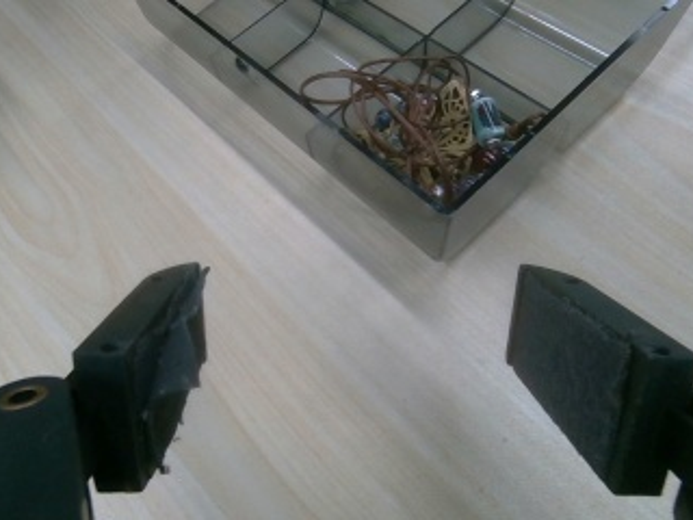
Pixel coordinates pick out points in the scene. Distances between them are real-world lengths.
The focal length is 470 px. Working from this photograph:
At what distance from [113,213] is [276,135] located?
0.075 metres

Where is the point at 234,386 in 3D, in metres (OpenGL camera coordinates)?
(-0.038, -0.043, -0.157)

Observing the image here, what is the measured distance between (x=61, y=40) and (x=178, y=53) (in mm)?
72

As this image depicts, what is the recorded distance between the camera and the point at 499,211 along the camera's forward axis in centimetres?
17.0

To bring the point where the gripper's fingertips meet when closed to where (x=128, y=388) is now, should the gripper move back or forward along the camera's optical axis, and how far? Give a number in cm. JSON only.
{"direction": "back", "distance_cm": 4.9}

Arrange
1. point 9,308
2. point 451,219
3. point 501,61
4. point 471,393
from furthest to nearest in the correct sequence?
point 501,61 → point 9,308 → point 471,393 → point 451,219

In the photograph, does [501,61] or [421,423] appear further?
[501,61]

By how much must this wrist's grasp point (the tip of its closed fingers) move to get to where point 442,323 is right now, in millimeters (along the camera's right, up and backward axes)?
(31, -15, -46)

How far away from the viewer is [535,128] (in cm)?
13.3

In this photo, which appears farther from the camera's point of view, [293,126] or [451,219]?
[293,126]

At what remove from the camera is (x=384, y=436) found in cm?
14.7

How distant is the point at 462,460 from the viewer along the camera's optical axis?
0.467 feet

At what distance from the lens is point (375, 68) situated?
0.204 meters

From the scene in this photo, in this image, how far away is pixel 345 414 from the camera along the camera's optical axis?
150 millimetres

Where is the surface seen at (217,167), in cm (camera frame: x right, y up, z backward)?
(-5.4, 3.8, -19.4)

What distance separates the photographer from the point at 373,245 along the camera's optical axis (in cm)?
17.3

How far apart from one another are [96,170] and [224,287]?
87 millimetres

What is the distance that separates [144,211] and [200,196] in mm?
24

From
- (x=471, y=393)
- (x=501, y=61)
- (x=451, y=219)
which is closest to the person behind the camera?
(x=451, y=219)

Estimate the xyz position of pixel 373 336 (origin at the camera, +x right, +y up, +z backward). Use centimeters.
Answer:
(0.9, -2.6, -15.9)

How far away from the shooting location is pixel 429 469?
142 mm

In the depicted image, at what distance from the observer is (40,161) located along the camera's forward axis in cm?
20.5

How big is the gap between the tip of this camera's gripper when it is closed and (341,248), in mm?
62

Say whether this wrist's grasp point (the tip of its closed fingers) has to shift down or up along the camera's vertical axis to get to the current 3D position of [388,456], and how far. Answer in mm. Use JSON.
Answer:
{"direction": "down", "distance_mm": 53}

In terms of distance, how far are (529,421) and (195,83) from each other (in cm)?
19.4

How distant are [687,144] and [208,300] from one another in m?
0.183

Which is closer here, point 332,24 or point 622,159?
point 622,159
